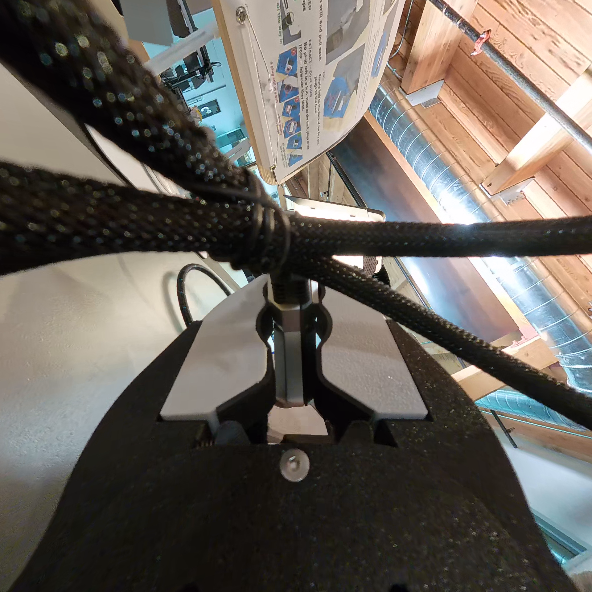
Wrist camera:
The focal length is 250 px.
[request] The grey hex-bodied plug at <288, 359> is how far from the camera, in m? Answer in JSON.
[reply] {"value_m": 0.104}
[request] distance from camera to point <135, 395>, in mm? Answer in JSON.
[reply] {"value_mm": 67}
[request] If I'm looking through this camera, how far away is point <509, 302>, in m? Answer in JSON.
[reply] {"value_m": 2.029}
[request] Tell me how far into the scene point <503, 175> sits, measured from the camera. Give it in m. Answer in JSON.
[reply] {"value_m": 1.837}
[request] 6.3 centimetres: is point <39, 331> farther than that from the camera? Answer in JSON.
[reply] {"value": true}
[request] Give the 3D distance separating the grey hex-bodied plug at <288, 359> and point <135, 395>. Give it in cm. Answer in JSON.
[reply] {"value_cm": 5.5}
